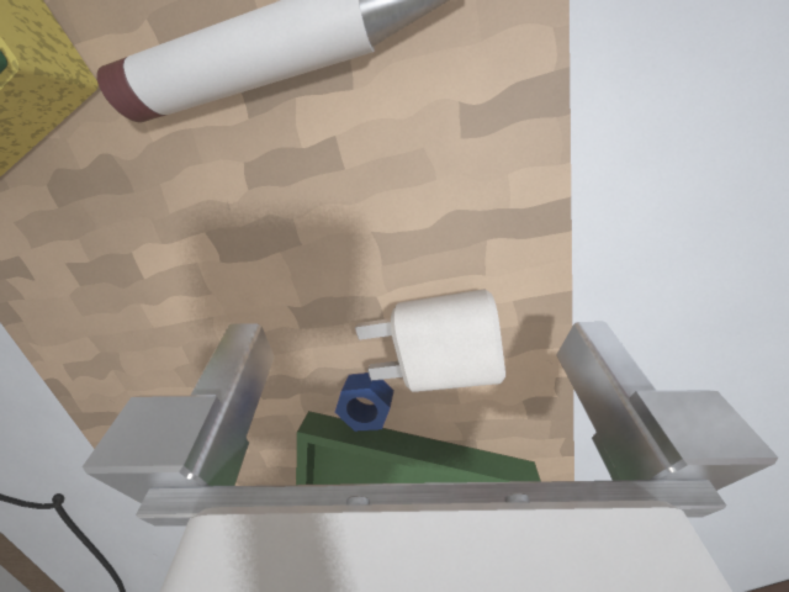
What is the forward (approach-axis) distance from the jaw tips to the nut at (x=360, y=410) (m)?
0.009 metres
Does the end effector need a leftward or rightward shift to align with the plug at (x=441, y=342)?
[A] right
[B] left
A
What side-to-side motion aligns the claw with the nut at (x=360, y=410)?
[A] 0.026 metres to the right
[B] 0.026 metres to the left
B
how far is the spot at (x=351, y=170) away from the gripper tips
[A] 0.730 metres
[B] 0.072 metres
[C] 0.156 metres
[D] 0.338 metres
B
Could you tell me how far to the left or right the marker at (x=252, y=52) is from the fingers?
[A] 0.053 metres to the right
[B] 0.053 metres to the left
B
Along the direction of approach, how far does the marker at (x=252, y=52) lie ahead of the tips?
[A] 0.051 metres
[B] 0.035 metres
[C] 0.024 metres
A
